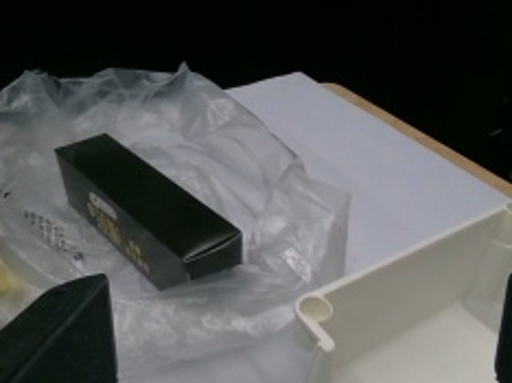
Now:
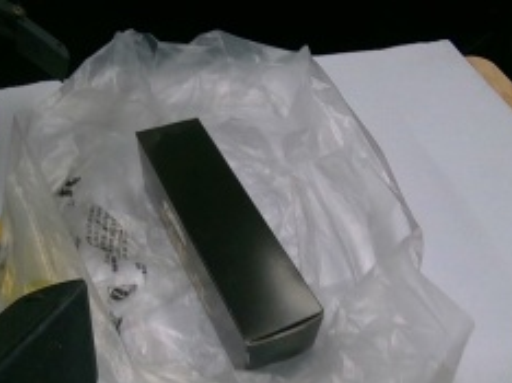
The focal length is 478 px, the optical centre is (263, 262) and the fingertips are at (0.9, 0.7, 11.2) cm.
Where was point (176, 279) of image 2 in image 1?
[112, 258]
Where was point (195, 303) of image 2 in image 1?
[134, 272]
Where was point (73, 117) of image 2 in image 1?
out of view
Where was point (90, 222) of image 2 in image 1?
[27, 224]
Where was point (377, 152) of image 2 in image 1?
[255, 117]
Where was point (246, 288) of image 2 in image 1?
[176, 227]
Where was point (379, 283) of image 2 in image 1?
[279, 201]
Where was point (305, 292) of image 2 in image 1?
[223, 222]
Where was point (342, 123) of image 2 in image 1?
[222, 104]
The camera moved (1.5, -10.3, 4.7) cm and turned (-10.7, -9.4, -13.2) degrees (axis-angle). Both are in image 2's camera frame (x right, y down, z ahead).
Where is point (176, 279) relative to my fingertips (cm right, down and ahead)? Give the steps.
Match in image 1: (112, 258)
Lens distortion: small
Without the rotation = (112, 258) rotated by (10.7, 9.4, 13.2) degrees = (207, 145)
Disparity in y = 145 − 279 = -134 px
Pixels from centre = 145 − 262 = -117 px
Depth = (focal length × move down − pixels from centre × move ahead) ÷ disparity = (478 × (-10.3) − (-117) × 4.7) ÷ (-134) = (-4923.4 − (-549.9)) ÷ (-134) = -4373.5 ÷ (-134) = 32.6 cm
Right of the camera = (x − centre x) × depth ÷ focal length = (176 − 263) × 32.6 ÷ 478 = -5.9 cm
Down from the camera = (y − centre y) × depth ÷ focal length = (279 − 262) × 32.6 ÷ 478 = 1.2 cm
From the fingertips = (right, down, depth) − fingertips = (-5.9, 1.2, 32.6) − (0.9, 0.7, 11.2) = (-6.8, 0.5, 21.4) cm
Is that point where the fingertips would close? no
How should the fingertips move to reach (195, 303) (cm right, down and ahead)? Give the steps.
Match in image 1: (134, 272)
Lens distortion: small
Without the rotation = (134, 272) rotated by (10.7, 9.4, 13.2) degrees = (225, 163)
Disparity in y = 163 − 303 = -140 px
Pixels from centre = 163 − 262 = -99 px
Depth = (focal length × move down − pixels from centre × move ahead) ÷ disparity = (478 × (-10.3) − (-99) × 4.7) ÷ (-140) = (-4923.4 − (-465.3)) ÷ (-140) = -4458.1 ÷ (-140) = 31.8 cm
Right of the camera = (x − centre x) × depth ÷ focal length = (195 − 263) × 31.8 ÷ 478 = -4.5 cm
Down from the camera = (y − centre y) × depth ÷ focal length = (303 − 262) × 31.8 ÷ 478 = 2.7 cm
From the fingertips = (right, down, depth) − fingertips = (-4.5, 2.7, 31.8) − (0.9, 0.7, 11.2) = (-5.4, 2.0, 20.6) cm
Is that point where the fingertips would close? no
